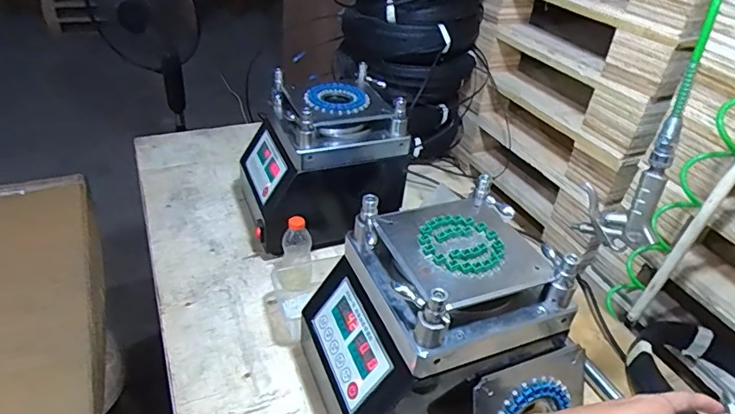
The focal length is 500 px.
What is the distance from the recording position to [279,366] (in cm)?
76.9

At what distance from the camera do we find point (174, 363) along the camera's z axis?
76.3 cm

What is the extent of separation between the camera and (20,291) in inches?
40.63

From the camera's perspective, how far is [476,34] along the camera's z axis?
47.30 inches

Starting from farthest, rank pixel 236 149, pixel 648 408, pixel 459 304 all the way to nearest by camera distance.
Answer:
pixel 236 149
pixel 459 304
pixel 648 408

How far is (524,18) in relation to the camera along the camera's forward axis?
1276 millimetres

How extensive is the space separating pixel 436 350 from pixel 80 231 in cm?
100.1

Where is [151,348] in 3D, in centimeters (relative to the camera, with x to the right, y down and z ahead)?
(-67.8, 44.5, 157.1)

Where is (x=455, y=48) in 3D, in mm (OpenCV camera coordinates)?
(207, -370, 1171)

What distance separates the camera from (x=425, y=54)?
1147 millimetres

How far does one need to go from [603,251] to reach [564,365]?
0.511 meters

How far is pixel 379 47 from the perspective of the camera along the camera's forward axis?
3.790ft

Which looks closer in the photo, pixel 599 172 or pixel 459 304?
pixel 459 304

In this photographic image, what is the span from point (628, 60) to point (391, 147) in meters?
0.477

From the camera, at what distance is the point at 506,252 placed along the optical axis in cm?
60.7

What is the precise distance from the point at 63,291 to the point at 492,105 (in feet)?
3.728

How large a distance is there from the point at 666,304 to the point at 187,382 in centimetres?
89.4

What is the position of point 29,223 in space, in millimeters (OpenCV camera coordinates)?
(-791, 39, 1172)

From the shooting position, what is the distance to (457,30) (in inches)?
44.89

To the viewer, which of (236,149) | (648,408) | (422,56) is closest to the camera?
(648,408)

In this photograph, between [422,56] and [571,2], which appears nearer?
[571,2]

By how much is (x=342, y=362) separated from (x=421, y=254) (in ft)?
0.580

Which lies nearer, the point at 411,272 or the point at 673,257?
the point at 411,272
